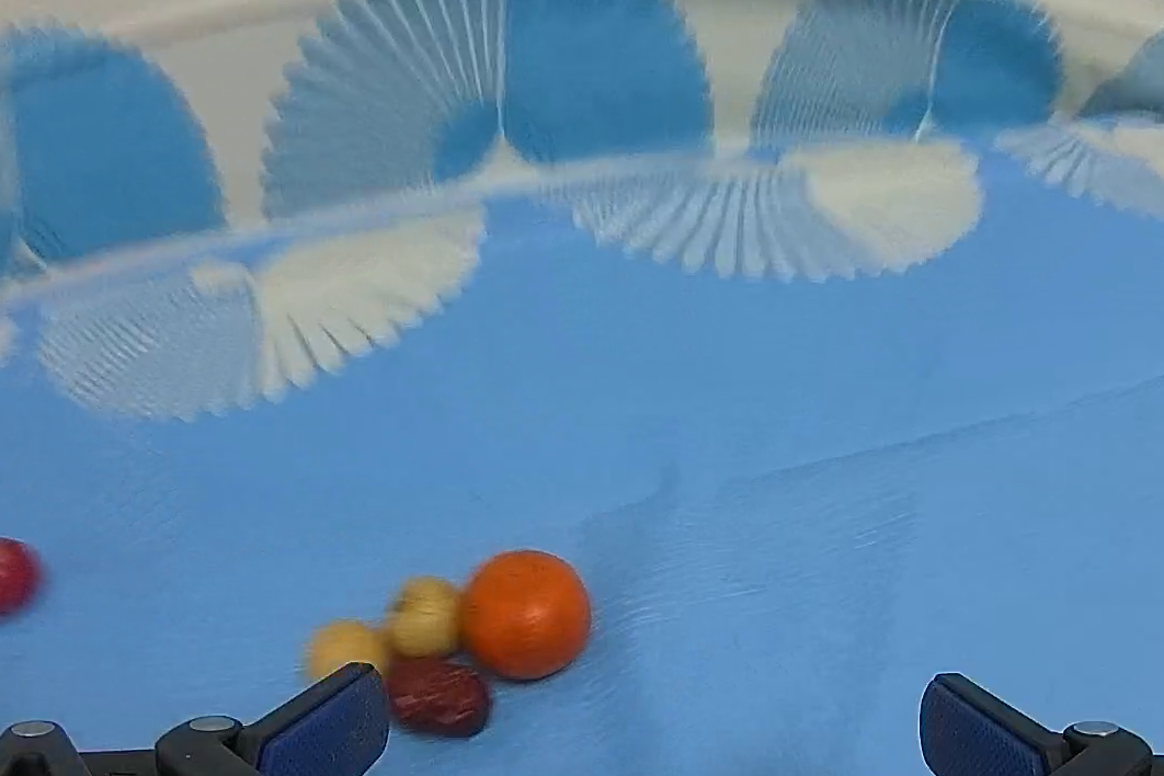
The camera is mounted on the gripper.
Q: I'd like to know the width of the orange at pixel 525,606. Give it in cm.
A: That'd be about 3.7 centimeters.
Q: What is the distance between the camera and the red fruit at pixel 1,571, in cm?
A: The depth is 23.6 centimeters.
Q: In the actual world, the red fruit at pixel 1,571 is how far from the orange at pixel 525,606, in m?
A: Best guess: 0.213 meters.
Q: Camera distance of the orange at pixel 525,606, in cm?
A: The camera is 21.9 centimeters from the orange at pixel 525,606.
